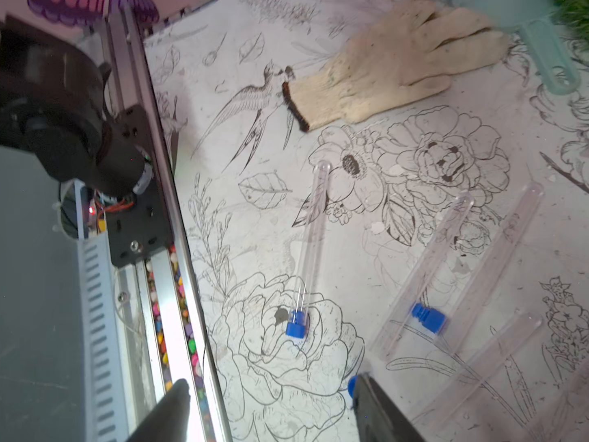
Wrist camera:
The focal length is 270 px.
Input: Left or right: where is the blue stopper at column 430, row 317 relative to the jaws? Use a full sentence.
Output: To center on the blue stopper at column 430, row 317, the arm must translate right.
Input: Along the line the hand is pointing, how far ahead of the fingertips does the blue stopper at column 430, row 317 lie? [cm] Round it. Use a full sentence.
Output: The approach-axis offset between the TCP and the blue stopper at column 430, row 317 is 10 cm.
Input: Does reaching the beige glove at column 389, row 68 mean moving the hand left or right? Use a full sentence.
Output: Relative to the end effector, the beige glove at column 389, row 68 falls on the right.
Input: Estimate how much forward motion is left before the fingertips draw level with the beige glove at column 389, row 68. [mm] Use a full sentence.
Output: The along-axis distance from the fingertips to the beige glove at column 389, row 68 works out to 261 mm.
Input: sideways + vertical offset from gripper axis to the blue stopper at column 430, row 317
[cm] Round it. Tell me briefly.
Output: You'd move 12 cm right and 6 cm down.
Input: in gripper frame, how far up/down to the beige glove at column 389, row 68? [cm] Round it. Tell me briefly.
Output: Move 11 cm up.
